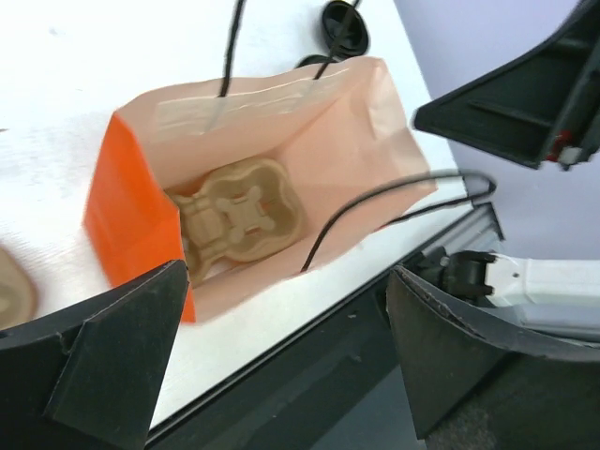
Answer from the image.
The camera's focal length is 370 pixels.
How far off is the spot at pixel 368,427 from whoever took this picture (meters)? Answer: 0.553 m
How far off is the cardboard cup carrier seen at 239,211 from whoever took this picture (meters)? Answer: 0.426 m
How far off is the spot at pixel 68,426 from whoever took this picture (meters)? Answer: 0.076 m
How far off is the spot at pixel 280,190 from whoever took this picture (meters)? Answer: 0.439 m
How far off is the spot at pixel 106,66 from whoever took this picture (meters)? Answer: 0.426 m
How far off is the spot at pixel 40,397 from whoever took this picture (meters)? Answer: 0.067 m
